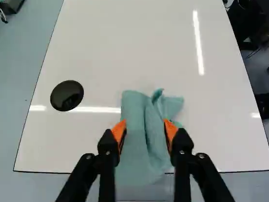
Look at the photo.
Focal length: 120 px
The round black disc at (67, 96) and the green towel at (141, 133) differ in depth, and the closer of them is the green towel.
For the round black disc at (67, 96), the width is 90 mm.
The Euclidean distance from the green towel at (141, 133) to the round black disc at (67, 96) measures 225 mm.
